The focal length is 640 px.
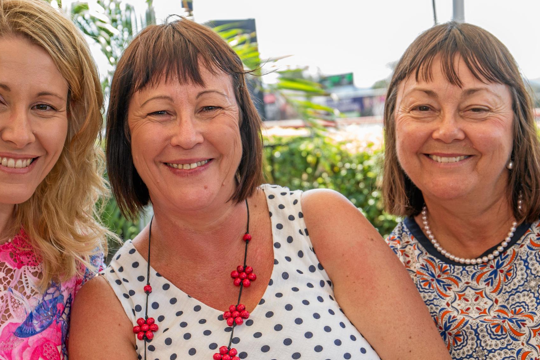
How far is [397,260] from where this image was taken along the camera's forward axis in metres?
1.86

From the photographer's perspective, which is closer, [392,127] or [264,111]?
[392,127]

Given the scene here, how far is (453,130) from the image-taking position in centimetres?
184

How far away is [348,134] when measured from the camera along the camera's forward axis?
5.27 metres

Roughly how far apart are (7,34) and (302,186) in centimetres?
405

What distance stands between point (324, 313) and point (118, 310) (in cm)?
56

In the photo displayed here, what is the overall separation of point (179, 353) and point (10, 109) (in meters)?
0.76

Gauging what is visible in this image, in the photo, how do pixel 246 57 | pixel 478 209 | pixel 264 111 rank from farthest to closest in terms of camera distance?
pixel 246 57 → pixel 264 111 → pixel 478 209

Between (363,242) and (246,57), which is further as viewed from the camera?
(246,57)

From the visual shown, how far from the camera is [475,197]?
6.37 ft

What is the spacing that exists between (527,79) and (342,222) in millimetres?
737

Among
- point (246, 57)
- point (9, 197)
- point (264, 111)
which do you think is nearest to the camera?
point (9, 197)

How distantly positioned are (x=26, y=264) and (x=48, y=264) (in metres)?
0.06

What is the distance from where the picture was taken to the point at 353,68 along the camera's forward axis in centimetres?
567

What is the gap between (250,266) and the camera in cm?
185

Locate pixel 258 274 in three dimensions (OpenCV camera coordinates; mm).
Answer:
(-34, 271, 1822)

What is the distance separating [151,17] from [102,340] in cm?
265

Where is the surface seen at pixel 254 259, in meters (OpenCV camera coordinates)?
(-0.05, 0.23, 1.86)

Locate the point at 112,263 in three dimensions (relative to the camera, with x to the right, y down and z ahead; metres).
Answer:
(-0.47, 0.25, 1.89)

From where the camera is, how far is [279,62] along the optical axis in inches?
131

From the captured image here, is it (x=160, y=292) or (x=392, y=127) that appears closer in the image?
(x=160, y=292)

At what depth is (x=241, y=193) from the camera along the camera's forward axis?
191 centimetres

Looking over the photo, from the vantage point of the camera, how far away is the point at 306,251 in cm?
183
